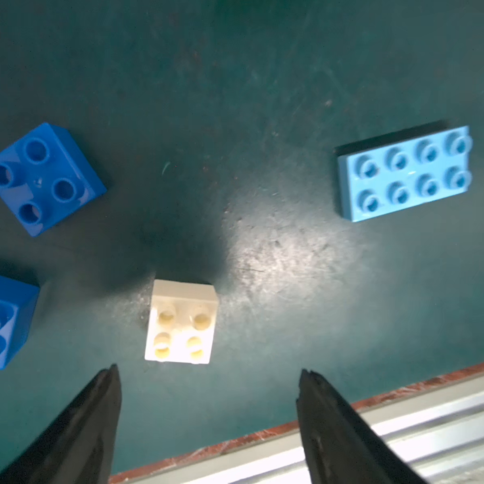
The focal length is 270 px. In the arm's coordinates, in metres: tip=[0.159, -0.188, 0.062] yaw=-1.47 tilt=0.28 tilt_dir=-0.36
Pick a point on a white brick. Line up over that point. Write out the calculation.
White brick: at (181, 323)
Where the gripper would land: (200, 334)
Error right in the image ≈ -0.010 m
Error up in the image ≈ 0.005 m
Image right, in the arm's axes = (cos(yaw), sin(yaw)) = (cos(-1.47), sin(-1.47)) = (0.101, -0.995)
Image up, in the arm's axes = (-sin(yaw), cos(yaw)) = (0.995, 0.101)
Move = error right * image right + error up * image up = -0.010 * (0.101, -0.995) + 0.005 * (0.995, 0.101) = (0.004, 0.010) m
Goal = tip + move = (0.159, -0.188) + (0.004, 0.010) = (0.163, -0.178) m
Distance to move = sqrt(0.004^2 + 0.010^2) = 0.011 m
Already lined up (within 0.02 m)? 0.011 < 0.02, so yes
